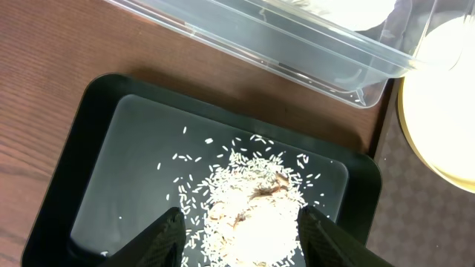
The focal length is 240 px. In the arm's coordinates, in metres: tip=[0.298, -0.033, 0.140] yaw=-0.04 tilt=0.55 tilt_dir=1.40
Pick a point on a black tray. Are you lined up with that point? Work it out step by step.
Black tray: pixel (126, 137)
Spot straight below the gripper: (226, 180)
Gap right in the image ≈ -0.100 m
Gap up in the image ≈ 0.041 m
Image right, in the arm's axes = (cos(yaw), sin(yaw)) = (cos(-0.04), sin(-0.04)) = (0.999, -0.040)
Image up, in the arm's axes = (-sin(yaw), cos(yaw)) = (0.040, 0.999)
Move = gap right × image right + gap up × image up = -0.100 × (0.999, -0.040) + 0.041 × (0.040, 0.999) = (-0.098, 0.045) m
New position = tip + move = (0.298, -0.033) + (-0.098, 0.045) = (0.200, 0.012) m
Distance to move = √((-0.098)² + 0.045²) = 0.108 m
Lined up (within 0.02 m)? 0.108 ≥ 0.02, so no
